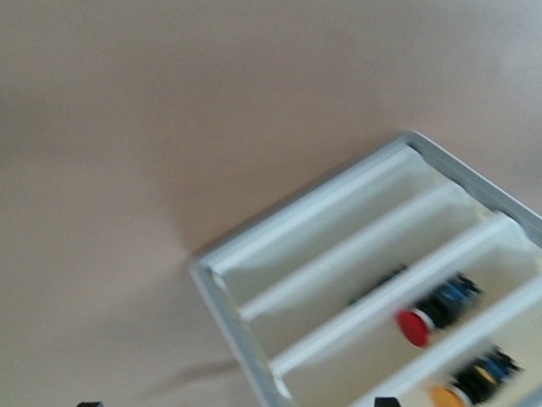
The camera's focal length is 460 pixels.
- Of the two, pixel (x=451, y=298) and pixel (x=414, y=126), which is closest to the camera? Use a full sentence.
- Looking at pixel (x=451, y=298) and pixel (x=414, y=126), the camera sits closer to pixel (x=451, y=298).
- How far apart are pixel (x=164, y=74) and pixel (x=293, y=404) in real space, point to point? In centimeters, please. Use a full sentence.
- Measured point to point, pixel (x=164, y=74) and pixel (x=293, y=404) are 27.2 centimeters apart.
- From where this photo was taken, how far away is pixel (x=293, y=404)? In centimeters, please. Use a full sentence.
- The camera is separated from pixel (x=293, y=404) by 35.3 centimeters.
- Could you estimate how far pixel (x=109, y=118) is from the camera? In centimeters, please. Use a full sentence.
- Pixel (x=109, y=118) lies at roughly 34.8 centimeters from the camera.
